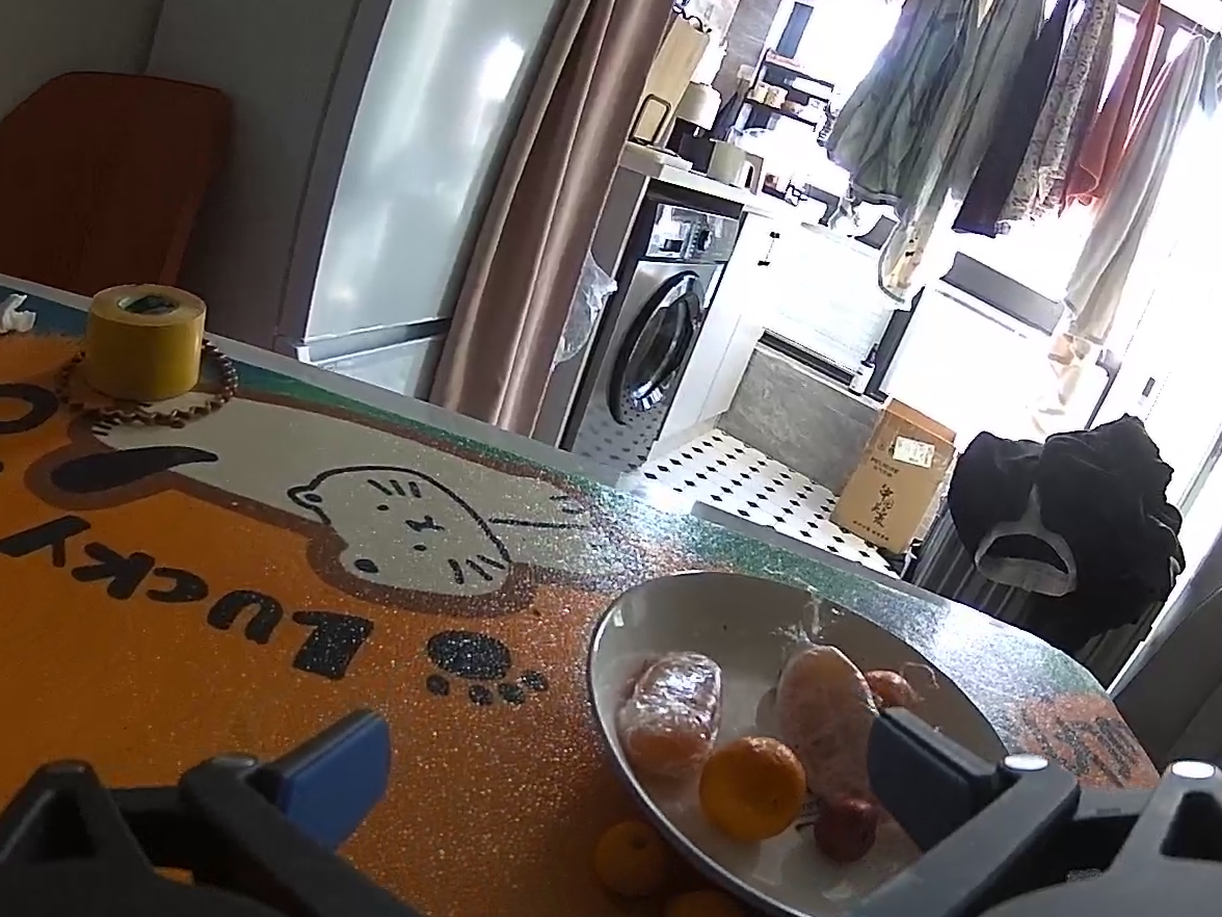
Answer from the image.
Would light from a torch held at the plastic-wrapped fruit at (668,719) have to travel left or right across the picture to reach the yellow tape roll? left
Which side border of the image, right or left, has more space between it and the yellow tape roll? right
